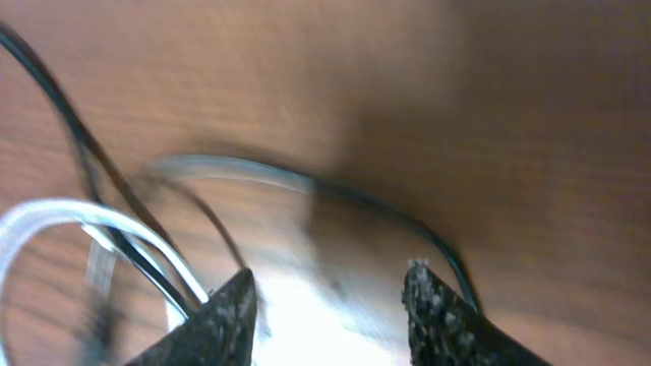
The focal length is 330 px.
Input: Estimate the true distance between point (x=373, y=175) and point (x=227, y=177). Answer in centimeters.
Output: ~6.1 cm
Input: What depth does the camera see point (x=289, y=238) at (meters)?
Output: ~0.135 m
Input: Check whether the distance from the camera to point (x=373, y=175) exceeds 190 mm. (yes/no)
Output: no
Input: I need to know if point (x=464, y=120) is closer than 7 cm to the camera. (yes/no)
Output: no
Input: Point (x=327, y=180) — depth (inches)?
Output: ~5.3 in
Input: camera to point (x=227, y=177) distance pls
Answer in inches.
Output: ~5.5 in
